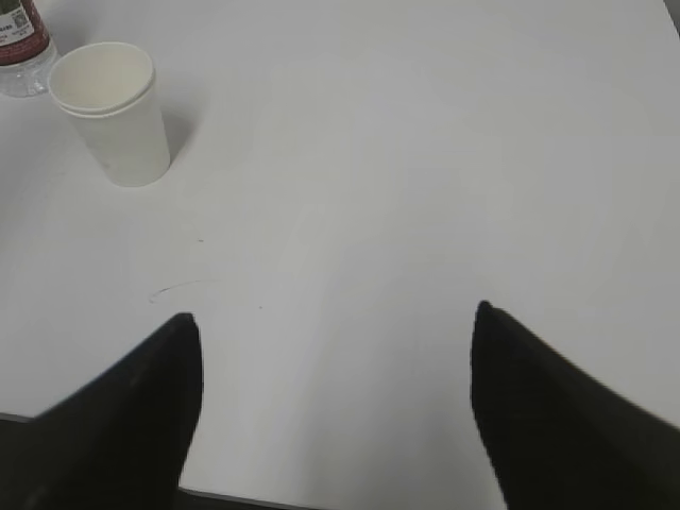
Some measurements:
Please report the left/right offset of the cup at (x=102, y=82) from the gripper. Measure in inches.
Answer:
Something like 6.5 inches to the left.
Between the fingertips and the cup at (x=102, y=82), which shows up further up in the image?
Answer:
The cup at (x=102, y=82) is further up in the image.
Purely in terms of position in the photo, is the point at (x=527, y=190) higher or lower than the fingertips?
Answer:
In the photo, the point at (x=527, y=190) appears higher than the fingertips.
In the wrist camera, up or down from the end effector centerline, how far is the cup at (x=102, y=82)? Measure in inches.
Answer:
About 0.6 inches up.
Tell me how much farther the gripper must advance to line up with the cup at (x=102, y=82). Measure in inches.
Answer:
About 11.9 inches.
